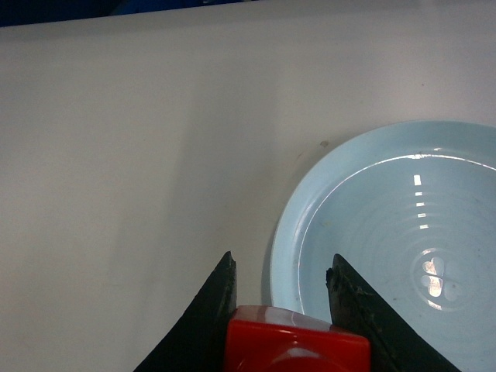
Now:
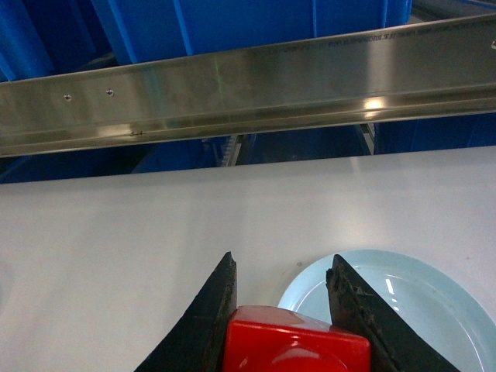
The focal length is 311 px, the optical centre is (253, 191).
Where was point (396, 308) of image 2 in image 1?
[473, 214]
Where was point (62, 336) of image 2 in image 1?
out of view
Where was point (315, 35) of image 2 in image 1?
out of view
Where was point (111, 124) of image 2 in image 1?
out of view
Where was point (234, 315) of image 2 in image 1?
on the gripper
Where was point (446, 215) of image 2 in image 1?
out of view
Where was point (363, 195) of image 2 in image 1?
[432, 45]
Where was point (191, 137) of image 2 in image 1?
out of view
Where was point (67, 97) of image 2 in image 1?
out of view
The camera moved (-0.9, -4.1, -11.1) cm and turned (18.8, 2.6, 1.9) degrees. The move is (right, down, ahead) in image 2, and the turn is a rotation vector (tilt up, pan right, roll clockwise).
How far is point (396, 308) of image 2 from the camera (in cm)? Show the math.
Match in image 1: (473, 214)
Lens distortion: small
Corrected for the turn = (473, 214) rotated by (-18.8, -2.6, -1.9) degrees = (471, 313)
Shift in x = 471 − 396 = 75 px
Pixels from centre = 471 − 253 = 218 px
Depth = (focal length × move right − pixels from centre × move ahead) / shift = (311 × (-0.9) − 218 × (-11.1)) / 75 = (-279.9 − (-2419.8)) / 75 = 2139.9 / 75 = 28.5 cm
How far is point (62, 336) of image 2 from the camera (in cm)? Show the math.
Match in image 1: out of view, so can't triangulate
Depth ≈ 32.3 cm
